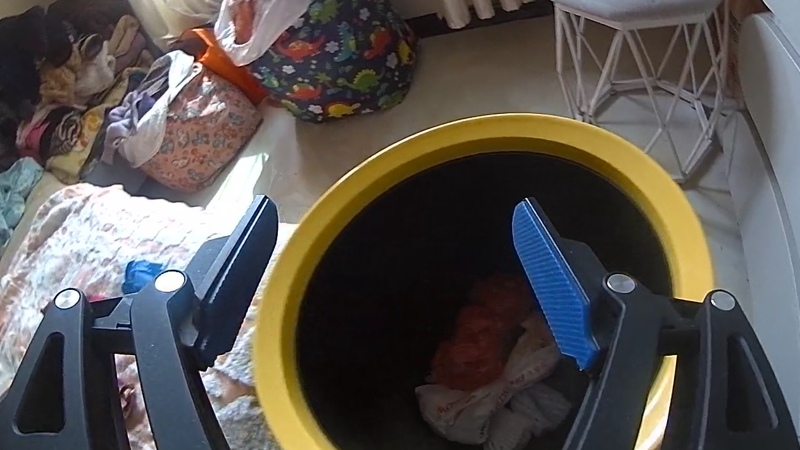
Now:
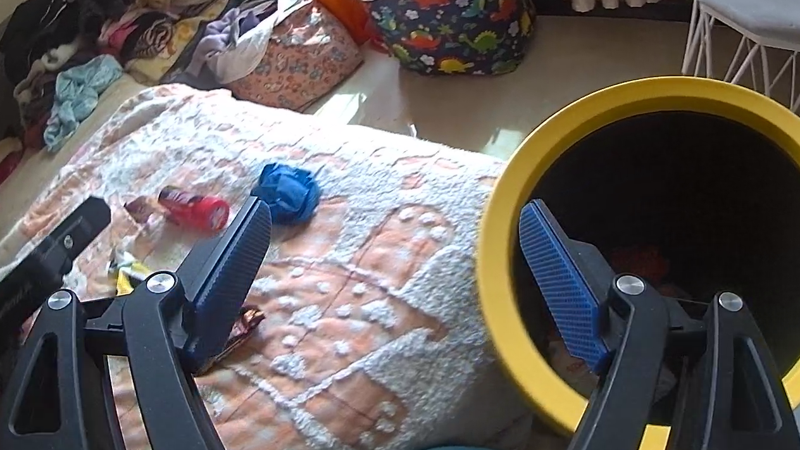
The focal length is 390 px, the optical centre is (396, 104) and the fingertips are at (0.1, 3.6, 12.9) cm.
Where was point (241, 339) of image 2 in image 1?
[127, 411]
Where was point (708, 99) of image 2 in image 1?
[510, 137]
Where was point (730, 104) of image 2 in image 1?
[534, 138]
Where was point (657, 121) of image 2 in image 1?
[463, 166]
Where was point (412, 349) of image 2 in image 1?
[239, 414]
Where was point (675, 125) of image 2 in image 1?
[486, 166]
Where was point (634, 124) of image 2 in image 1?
[437, 173]
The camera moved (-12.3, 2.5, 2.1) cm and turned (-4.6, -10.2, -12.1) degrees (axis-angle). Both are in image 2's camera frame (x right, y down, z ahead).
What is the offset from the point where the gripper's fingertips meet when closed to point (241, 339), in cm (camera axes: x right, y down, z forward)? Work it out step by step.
Same point in image 1: (127, 411)
Lens distortion: too large to triangulate
Depth ≈ 21.9 cm
Right of the camera ≈ -10.8 cm
Down from the camera ≈ 16.3 cm
Offset = (right, down, depth) - fingertips = (-10.8, 16.3, 21.9) - (0.1, 3.6, 12.9) = (-10.9, 12.7, 9.0) cm
Is that point where the fingertips would close? no
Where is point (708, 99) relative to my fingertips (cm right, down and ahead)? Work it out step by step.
Same point in image 1: (510, 137)
Lens distortion: too large to triangulate
Depth ≈ 22.4 cm
Right of the camera ≈ 23.6 cm
Down from the camera ≈ -0.4 cm
Offset = (right, down, depth) - fingertips = (23.6, -0.4, 22.4) - (0.1, 3.6, 12.9) = (23.5, -4.0, 9.5) cm
Is that point where the fingertips would close? no
